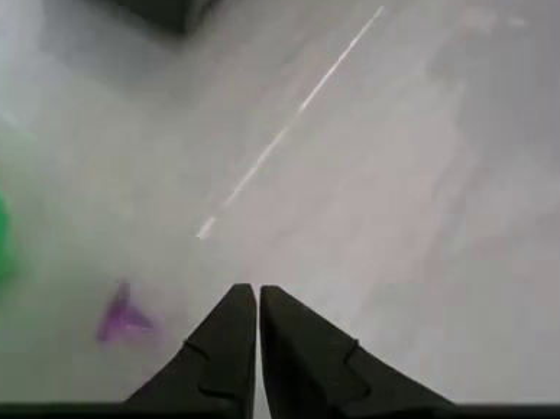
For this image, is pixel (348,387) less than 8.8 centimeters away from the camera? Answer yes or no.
yes

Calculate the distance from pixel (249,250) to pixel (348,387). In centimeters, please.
Somewhere around 12.9 centimeters.

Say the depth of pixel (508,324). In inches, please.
I'd estimate 7.9 inches.

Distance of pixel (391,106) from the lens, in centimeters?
I'd say 22.6 centimeters.

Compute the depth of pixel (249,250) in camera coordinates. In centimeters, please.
19.0 centimeters from the camera.

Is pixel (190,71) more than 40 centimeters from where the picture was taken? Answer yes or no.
no

